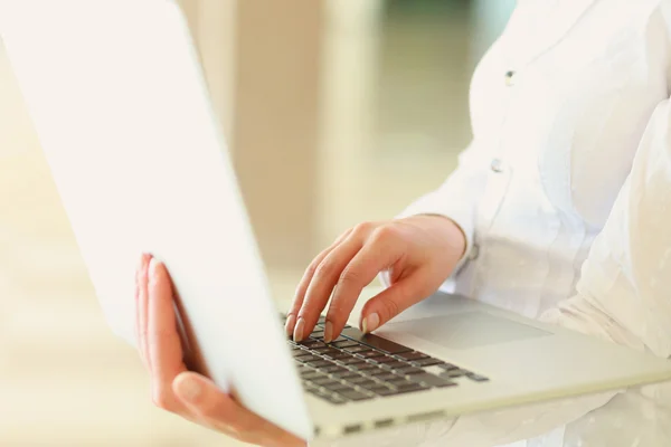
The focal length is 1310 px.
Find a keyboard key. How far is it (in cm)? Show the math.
Pixel: (375, 341)
Endpoints: (342, 331), (410, 350)
Size in pixels = √((410 - 342)² + (350 - 331)²) = 71 px
Real size ≈ 6.3 cm
Distance from the camera = focal length × real size / size in pixels = 1310 × 6.3 / 71 = 116.2 cm
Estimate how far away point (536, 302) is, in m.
1.345
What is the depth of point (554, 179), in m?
1.294
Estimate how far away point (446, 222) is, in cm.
138.7
